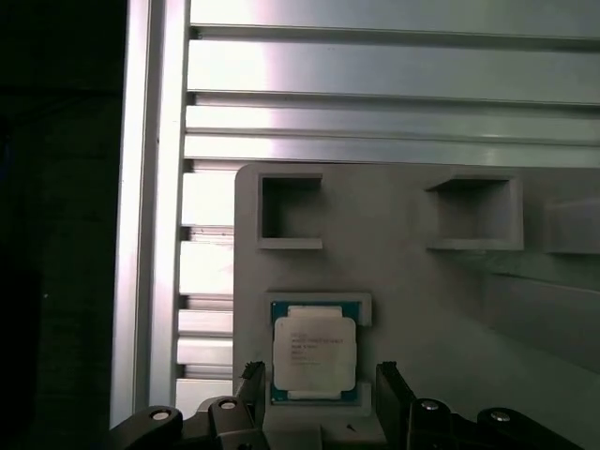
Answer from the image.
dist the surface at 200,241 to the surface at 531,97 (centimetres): 21.4
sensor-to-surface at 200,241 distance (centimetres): 21.8
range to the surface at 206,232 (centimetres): 21.9
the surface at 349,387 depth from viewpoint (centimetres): 19.3
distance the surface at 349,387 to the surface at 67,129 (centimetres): 116.2
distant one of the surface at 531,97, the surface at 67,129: surface at 67,129
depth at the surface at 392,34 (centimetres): 22.0
